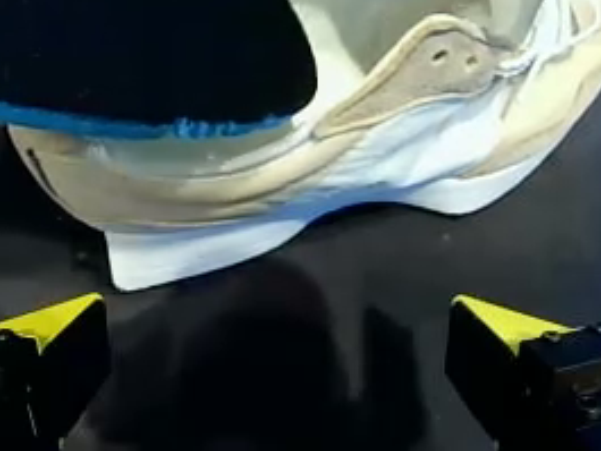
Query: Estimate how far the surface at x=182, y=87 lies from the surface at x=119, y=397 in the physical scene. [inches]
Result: 5.9 inches
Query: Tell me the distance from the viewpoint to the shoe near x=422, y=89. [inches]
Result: 4.8 inches
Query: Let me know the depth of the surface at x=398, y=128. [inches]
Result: 5.2 inches
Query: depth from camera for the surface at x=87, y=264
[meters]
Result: 0.197 meters
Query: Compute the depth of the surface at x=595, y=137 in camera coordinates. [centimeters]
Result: 23.8 centimeters
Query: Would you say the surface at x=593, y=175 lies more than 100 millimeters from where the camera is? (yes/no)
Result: Yes
